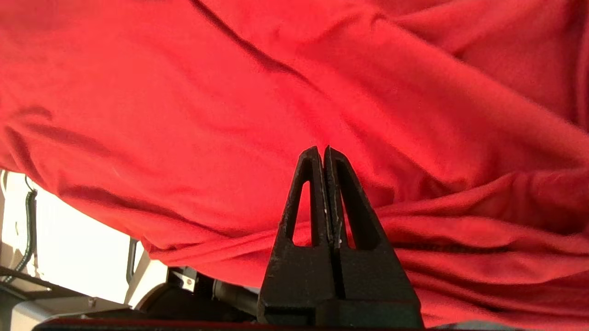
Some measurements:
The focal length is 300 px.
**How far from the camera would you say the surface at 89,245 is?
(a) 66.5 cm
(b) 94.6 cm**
b

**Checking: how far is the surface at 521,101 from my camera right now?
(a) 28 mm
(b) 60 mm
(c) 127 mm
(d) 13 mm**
c

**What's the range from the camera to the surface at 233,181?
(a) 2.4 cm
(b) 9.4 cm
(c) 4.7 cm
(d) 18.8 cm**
d

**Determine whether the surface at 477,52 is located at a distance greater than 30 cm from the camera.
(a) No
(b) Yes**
a

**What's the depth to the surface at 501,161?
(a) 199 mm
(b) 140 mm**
b

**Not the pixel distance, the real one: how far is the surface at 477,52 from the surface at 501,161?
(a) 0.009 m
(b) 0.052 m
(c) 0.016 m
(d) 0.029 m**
b

